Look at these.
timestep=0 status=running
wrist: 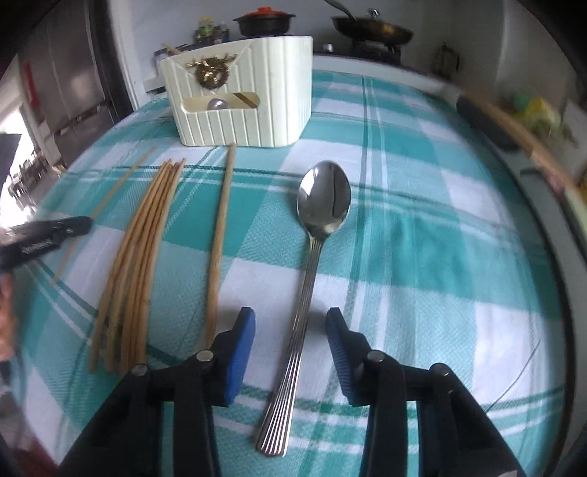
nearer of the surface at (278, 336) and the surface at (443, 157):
surface at (278, 336)
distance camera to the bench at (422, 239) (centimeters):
16
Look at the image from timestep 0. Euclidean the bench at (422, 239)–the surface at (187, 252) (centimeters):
18
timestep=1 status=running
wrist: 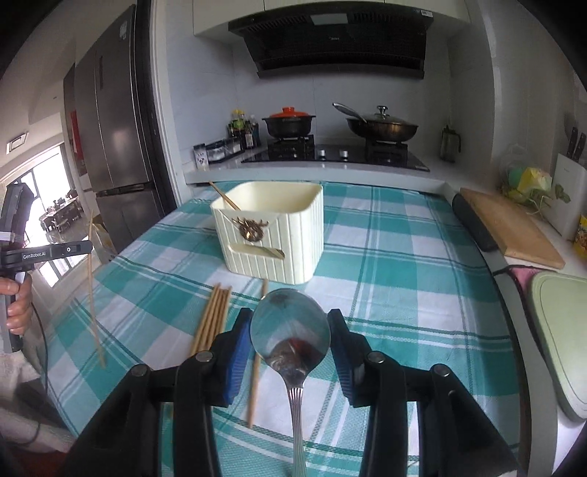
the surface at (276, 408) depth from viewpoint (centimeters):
20
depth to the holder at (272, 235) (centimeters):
31
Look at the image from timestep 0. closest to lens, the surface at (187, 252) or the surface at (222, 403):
surface at (222, 403)
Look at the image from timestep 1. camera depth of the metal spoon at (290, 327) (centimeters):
11
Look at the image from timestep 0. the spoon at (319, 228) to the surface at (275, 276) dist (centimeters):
5
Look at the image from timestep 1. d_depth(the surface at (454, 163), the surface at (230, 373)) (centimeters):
76
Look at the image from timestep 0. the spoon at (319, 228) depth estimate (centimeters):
16
